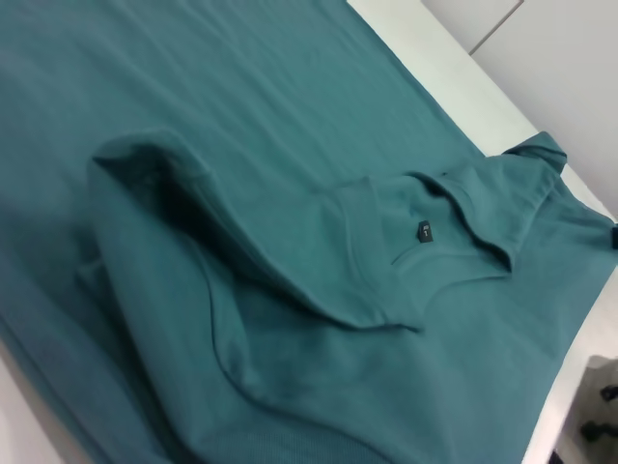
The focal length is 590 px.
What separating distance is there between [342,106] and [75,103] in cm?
23.1

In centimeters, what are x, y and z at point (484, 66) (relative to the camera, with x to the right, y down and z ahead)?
(27.6, -25.8, 90.1)

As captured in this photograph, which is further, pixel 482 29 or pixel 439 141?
pixel 482 29

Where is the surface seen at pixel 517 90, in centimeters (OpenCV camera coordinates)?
(31.9, -21.7, 88.4)

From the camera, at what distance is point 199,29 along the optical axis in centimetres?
37.8

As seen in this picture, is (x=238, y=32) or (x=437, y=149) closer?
(x=238, y=32)

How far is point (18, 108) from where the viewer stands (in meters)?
0.235

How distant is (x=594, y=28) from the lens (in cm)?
81.7

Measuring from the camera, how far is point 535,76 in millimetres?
867

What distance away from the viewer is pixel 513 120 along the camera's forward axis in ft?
2.585

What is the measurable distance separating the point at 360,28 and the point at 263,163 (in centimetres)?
31.3

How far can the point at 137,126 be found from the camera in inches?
10.87

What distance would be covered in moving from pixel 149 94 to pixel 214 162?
4.7 cm

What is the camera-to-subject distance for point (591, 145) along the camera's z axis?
849 millimetres

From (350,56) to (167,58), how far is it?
0.744ft

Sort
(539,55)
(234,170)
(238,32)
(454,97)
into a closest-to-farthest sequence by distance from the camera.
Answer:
1. (234,170)
2. (238,32)
3. (454,97)
4. (539,55)

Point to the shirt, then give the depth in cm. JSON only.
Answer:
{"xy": [290, 193], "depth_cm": 32.8}

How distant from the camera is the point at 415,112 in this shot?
0.537 metres
